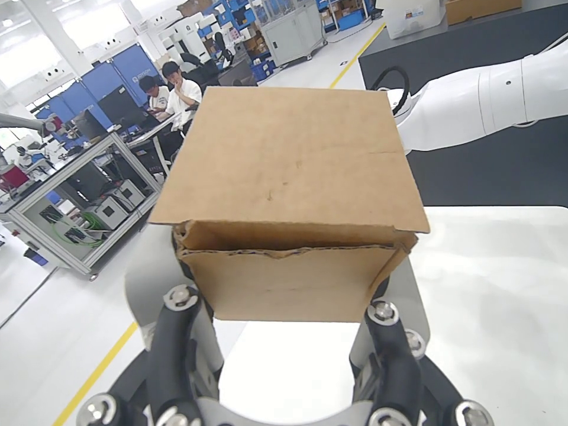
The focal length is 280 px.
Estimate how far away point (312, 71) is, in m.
4.783
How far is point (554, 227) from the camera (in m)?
0.504
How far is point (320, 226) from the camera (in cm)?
8.5
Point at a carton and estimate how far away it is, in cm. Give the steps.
Pixel: (287, 175)
Opposite edges: (156, 202), (423, 206)
Apparent size = √((423 − 156)² + (206 − 202)²) = 267 px
Real size ≈ 8.4 cm
Distance from the camera = focal length × real size ÷ apparent size = 280 × 8.4 ÷ 267 = 8.8 cm
